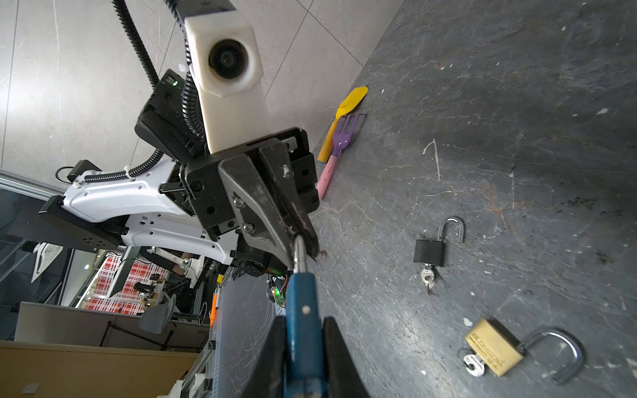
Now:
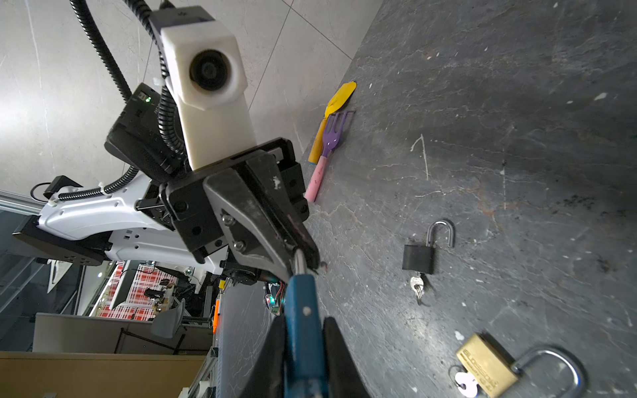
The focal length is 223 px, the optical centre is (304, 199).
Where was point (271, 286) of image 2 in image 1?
[275, 279]
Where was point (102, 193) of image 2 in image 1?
[126, 176]
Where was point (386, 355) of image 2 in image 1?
[395, 341]
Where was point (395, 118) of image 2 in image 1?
[408, 123]
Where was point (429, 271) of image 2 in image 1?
[440, 264]
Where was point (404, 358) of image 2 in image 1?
[414, 344]
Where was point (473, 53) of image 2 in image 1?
[485, 66]
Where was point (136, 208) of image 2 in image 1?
[160, 191]
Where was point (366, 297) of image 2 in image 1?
[376, 288]
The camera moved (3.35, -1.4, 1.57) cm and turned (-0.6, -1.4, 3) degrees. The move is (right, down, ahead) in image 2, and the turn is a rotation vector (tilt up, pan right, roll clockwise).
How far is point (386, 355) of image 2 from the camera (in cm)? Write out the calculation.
Same point in image 1: (395, 341)
Lens distortion: small, but non-square pixels can throw off triangulation
Estimated depth ≈ 26.3 cm
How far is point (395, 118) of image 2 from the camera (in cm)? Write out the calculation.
Same point in image 1: (408, 123)
Lens distortion: small
Without the rotation = (408, 123) rotated by (0.6, 1.4, -3) degrees = (411, 114)
Shift in x = 411 − 395 = 16 px
Pixels from centre = 411 − 304 = 107 px
Depth = (focal length × move right − pixels from centre × move ahead) ÷ shift = (223 × 3.35 − 107 × 1.57) ÷ 16 = (747.05 − 167.99) ÷ 16 = 579.06 ÷ 16 = 36.2 cm
